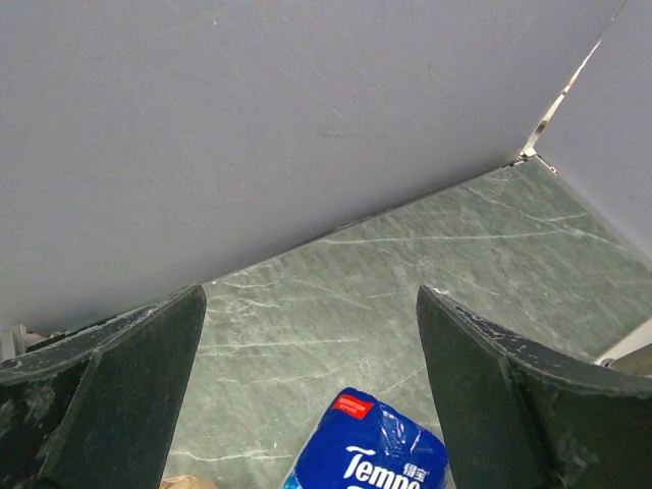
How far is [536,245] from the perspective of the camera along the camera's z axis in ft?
1.70

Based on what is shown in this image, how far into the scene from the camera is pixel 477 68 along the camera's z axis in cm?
42.1

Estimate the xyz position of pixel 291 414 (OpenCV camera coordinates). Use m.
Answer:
(-0.032, 0.160, 0.381)

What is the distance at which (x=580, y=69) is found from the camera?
0.53 metres

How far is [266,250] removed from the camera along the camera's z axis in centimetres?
49.6

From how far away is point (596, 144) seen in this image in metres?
0.55

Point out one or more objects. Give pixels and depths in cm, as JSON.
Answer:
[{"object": "blue-wrapped roll", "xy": [367, 448], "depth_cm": 27.5}]

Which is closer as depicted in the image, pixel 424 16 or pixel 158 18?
pixel 158 18

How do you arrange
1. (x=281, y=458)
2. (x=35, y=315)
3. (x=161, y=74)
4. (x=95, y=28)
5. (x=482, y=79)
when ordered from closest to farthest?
(x=95, y=28) < (x=161, y=74) < (x=281, y=458) < (x=35, y=315) < (x=482, y=79)

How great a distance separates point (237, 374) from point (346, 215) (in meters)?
0.24

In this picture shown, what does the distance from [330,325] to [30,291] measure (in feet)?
0.96

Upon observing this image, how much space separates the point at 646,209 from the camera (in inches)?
20.58

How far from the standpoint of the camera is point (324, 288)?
0.46m

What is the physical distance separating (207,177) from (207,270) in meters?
0.15

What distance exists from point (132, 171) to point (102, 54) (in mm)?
97

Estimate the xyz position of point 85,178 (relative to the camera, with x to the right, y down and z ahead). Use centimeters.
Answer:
(-18.1, -5.2, 29.9)

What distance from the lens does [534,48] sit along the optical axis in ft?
1.45

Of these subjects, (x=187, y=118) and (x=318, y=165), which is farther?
(x=318, y=165)
